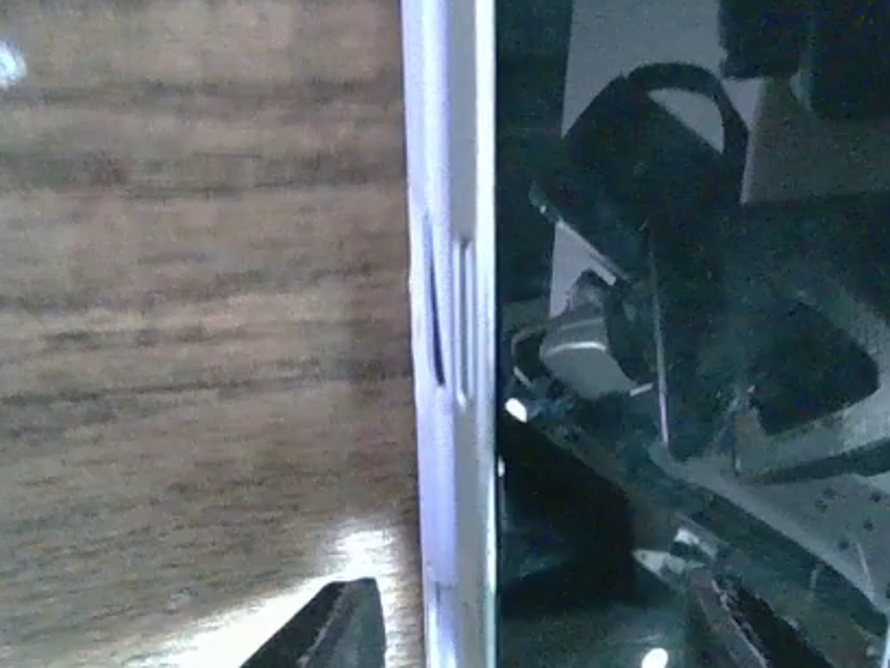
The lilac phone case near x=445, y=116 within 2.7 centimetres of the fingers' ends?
no
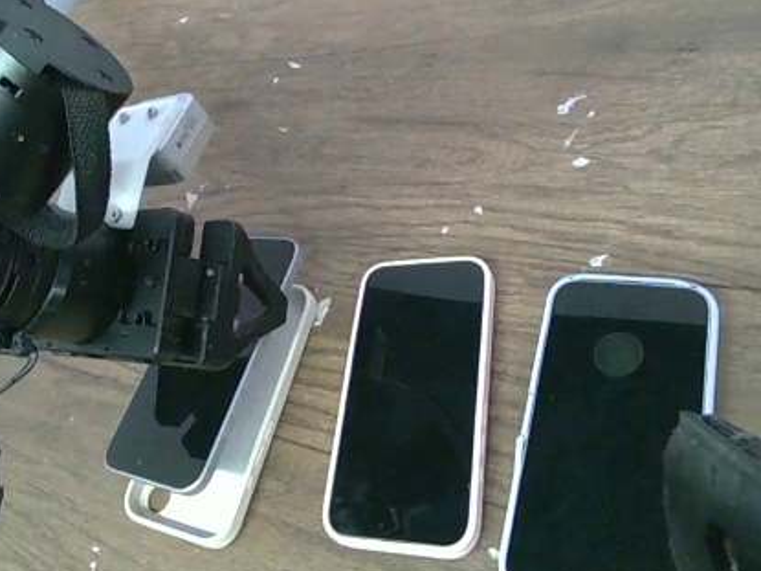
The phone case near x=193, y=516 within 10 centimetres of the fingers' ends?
no
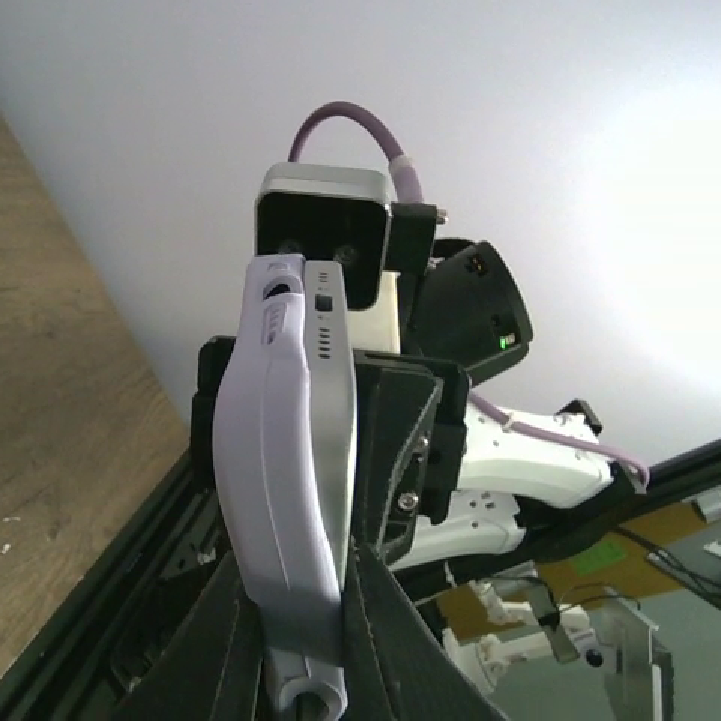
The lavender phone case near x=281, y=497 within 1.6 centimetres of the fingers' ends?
no
